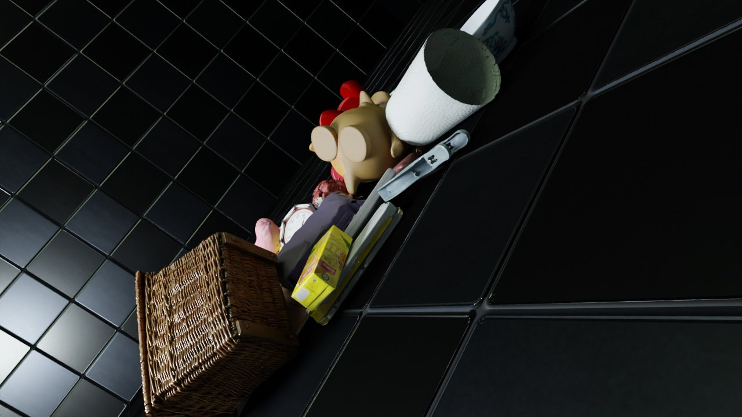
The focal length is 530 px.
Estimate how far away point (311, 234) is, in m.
0.896
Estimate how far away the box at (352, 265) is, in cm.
79.8
